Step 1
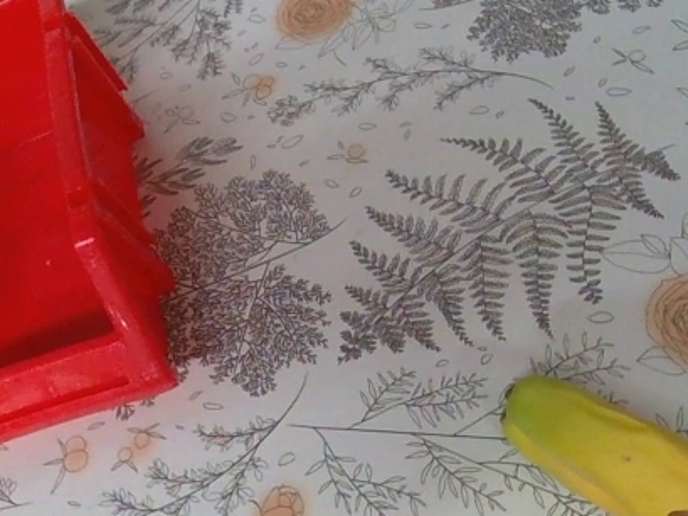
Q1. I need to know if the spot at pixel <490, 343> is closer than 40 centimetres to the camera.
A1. yes

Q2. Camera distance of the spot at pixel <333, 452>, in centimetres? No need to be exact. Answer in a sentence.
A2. In this image, the depth of the spot at pixel <333, 452> is roughly 25 centimetres.

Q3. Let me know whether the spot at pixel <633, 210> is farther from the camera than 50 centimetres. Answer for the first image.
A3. no

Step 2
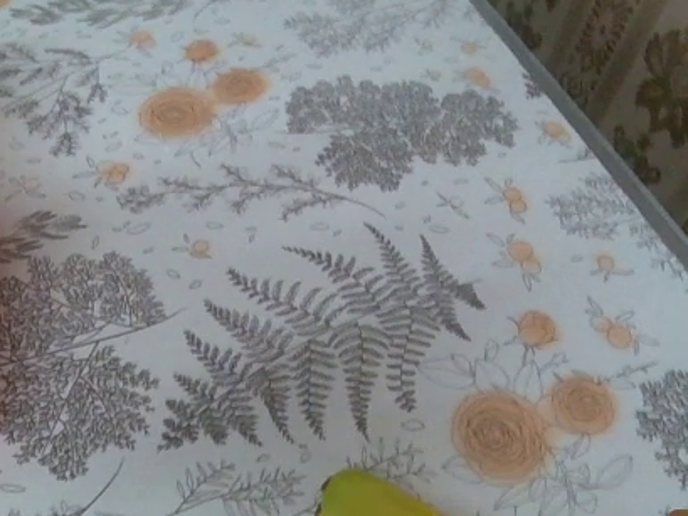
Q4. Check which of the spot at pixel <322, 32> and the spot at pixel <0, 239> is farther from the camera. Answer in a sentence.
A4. In terms of distance to the camera, between the spot at pixel <322, 32> and the spot at pixel <0, 239> the larger belongs to the spot at pixel <322, 32>.

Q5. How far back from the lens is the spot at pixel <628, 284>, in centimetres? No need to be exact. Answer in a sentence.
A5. From where the picture was taken, the spot at pixel <628, 284> is about 32 centimetres away.

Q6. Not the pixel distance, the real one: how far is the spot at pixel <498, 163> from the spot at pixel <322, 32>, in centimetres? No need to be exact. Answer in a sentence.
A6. A string stretched from the spot at pixel <498, 163> to the spot at pixel <322, 32> would measure 14 centimetres.

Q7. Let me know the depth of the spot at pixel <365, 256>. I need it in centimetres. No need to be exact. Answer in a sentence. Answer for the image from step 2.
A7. The spot at pixel <365, 256> is at a depth of 32 centimetres.

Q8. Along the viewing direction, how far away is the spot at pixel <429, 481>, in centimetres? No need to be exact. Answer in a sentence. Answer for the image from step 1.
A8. Relative to the camera, the spot at pixel <429, 481> sits at a depth of 24 centimetres.

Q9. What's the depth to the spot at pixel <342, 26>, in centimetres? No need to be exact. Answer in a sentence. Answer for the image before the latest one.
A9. The spot at pixel <342, 26> has a depth from the camera of 34 centimetres.

